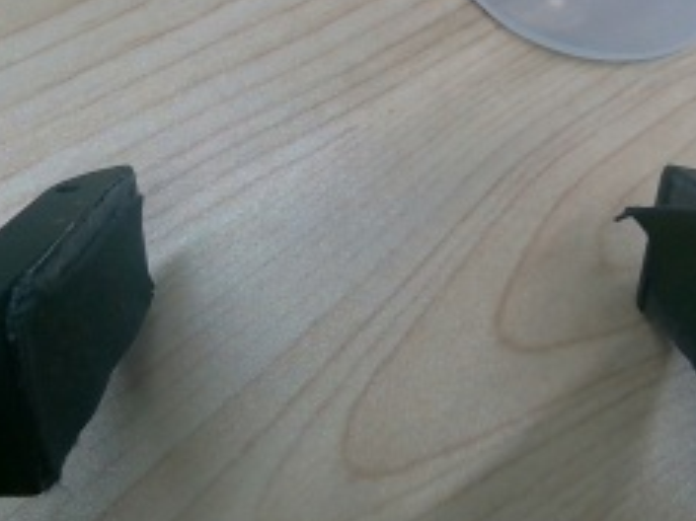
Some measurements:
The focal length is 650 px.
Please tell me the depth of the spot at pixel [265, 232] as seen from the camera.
Estimated at 10.9 cm.
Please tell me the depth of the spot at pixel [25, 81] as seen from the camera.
Estimated at 11.9 cm.
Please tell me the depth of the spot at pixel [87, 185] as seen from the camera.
Estimated at 8.5 cm.
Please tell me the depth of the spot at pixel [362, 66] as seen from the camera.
Estimated at 12.1 cm.
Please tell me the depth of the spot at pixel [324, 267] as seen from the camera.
Estimated at 10.7 cm.
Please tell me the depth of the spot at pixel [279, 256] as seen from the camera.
Estimated at 10.8 cm.
